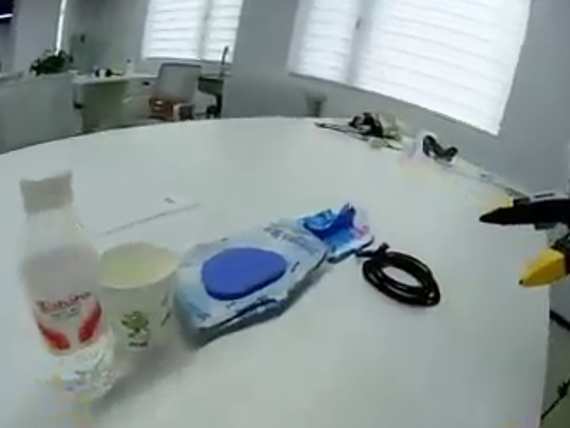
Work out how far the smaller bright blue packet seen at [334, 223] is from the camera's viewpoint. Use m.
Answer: Roughly 0.540 metres.
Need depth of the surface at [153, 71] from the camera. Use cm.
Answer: Roughly 402.2 centimetres.
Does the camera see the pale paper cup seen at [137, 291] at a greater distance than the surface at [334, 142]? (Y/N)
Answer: N.
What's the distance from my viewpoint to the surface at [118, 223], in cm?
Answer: Roughly 48.5 centimetres.
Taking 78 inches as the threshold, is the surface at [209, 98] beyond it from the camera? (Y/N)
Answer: Y.
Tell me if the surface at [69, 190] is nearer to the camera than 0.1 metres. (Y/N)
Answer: N.
